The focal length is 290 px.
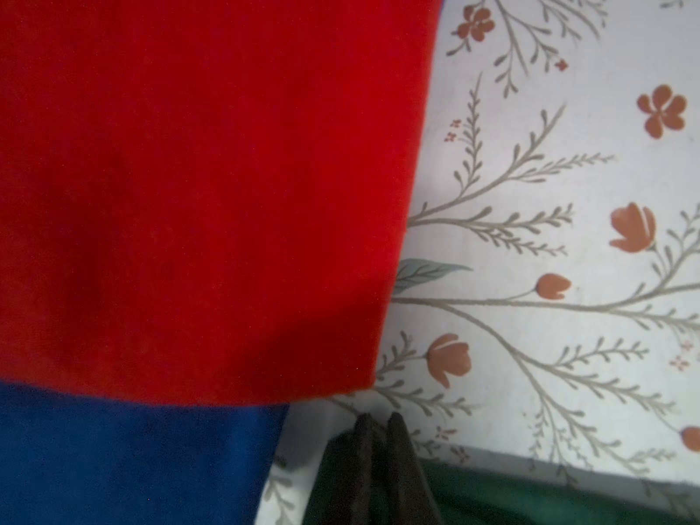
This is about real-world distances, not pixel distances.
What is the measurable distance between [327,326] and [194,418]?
3.9cm

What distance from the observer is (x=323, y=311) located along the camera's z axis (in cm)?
6.3

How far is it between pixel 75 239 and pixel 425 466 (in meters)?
0.106

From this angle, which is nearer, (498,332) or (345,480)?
(345,480)

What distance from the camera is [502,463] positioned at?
0.092 m

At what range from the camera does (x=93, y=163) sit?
48mm

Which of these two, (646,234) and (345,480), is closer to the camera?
(345,480)

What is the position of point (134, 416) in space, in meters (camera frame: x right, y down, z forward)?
(-0.049, 0.033, 0.072)

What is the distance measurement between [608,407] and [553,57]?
114mm

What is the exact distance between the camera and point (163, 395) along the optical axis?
64 mm

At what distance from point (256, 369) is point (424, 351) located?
5.7 centimetres

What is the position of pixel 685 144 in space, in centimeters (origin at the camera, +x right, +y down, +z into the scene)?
(11.4, -3.8, 8.9)

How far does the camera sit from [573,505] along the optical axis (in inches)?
3.32

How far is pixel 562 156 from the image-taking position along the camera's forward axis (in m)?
0.096

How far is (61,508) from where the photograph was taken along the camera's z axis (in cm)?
7.0

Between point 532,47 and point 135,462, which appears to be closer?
point 135,462

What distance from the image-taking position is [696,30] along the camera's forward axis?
0.091 m
